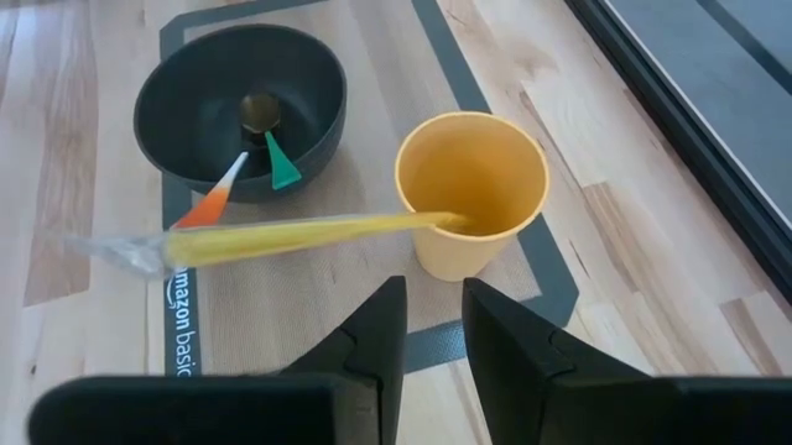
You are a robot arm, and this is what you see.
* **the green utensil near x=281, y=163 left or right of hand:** left
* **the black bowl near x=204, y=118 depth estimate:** 32.5 centimeters
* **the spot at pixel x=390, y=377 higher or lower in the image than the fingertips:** lower
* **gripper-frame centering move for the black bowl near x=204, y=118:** 16.8 centimeters left, 2.3 centimeters up
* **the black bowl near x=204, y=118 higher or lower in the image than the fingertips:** higher
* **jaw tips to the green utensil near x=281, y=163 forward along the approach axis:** 14.8 centimeters
